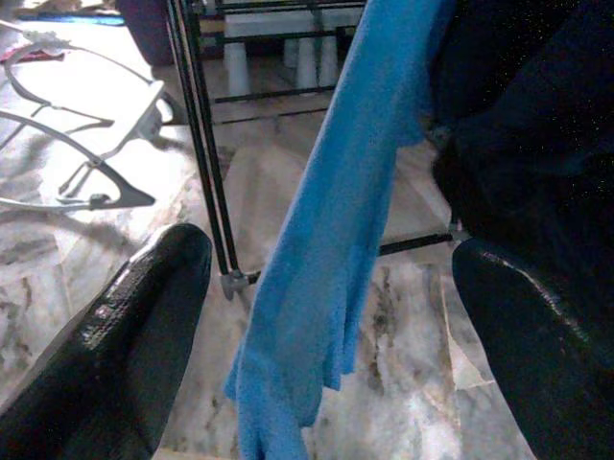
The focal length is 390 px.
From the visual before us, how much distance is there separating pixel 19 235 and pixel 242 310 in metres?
0.568

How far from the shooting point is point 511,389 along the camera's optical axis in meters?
0.077

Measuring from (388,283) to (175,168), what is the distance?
64.9 cm

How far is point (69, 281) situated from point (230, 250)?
1.216ft

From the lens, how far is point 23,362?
2.348 feet

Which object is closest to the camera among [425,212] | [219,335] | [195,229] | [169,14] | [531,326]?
[531,326]

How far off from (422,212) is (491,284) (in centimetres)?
95.4

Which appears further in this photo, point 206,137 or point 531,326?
point 206,137

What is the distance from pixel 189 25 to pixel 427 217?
0.692 meters

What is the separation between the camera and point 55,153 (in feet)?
3.562

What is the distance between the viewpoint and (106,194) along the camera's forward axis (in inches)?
37.58

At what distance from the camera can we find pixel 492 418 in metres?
0.681

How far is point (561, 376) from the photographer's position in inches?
2.47

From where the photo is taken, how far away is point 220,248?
29.40 inches

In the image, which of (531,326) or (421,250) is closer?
(531,326)

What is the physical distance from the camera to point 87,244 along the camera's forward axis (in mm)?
892

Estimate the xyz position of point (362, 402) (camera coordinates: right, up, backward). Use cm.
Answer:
(9.9, -30.8, -69.1)

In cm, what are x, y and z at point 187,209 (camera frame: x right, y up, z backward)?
(-29.8, 5.2, -97.0)

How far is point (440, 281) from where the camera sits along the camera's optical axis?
866 millimetres

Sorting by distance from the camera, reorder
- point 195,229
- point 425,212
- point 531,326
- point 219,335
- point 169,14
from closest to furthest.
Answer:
point 531,326 < point 195,229 < point 169,14 < point 219,335 < point 425,212

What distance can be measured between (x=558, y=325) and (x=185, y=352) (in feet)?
0.237

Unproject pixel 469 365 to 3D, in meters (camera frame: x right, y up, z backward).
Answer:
(0.314, -0.262, -0.743)
